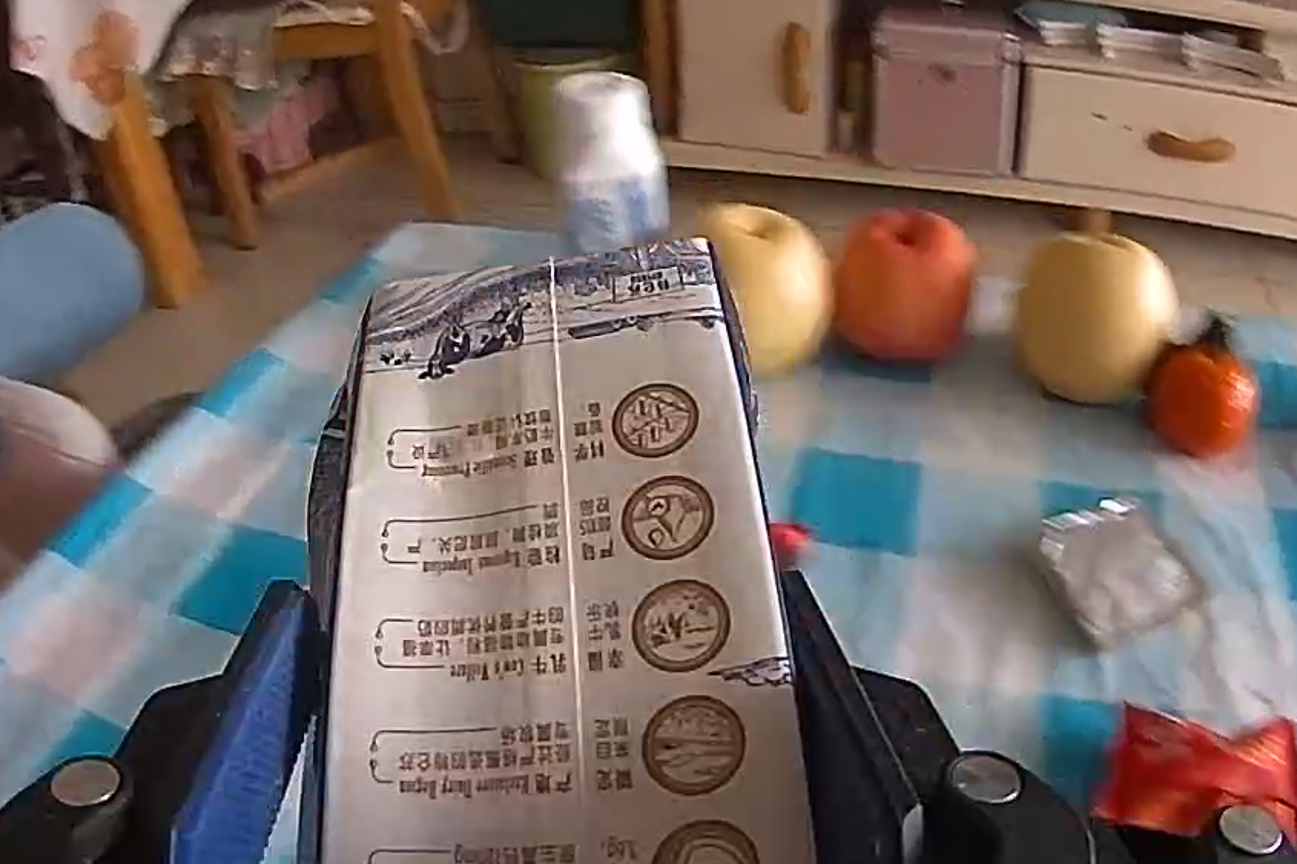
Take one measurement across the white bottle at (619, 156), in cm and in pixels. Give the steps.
True span: about 5.6 cm
Opposite edges: (545, 172), (661, 148)
Span in pixels = sqrt((661 - 545)^2 + (172 - 148)^2) = 118 px
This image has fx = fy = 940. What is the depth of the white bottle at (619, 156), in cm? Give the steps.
Distance from the camera = focal length * true span / span in pixels = 940 * 5.6 / 118 = 44.6 cm
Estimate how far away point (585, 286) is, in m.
0.138
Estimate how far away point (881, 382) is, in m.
0.431
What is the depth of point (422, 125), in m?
1.483
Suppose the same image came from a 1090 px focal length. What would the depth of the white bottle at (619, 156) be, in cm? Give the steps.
Distance from the camera = focal length * true span / span in pixels = 1090 * 5.6 / 118 = 51.7 cm
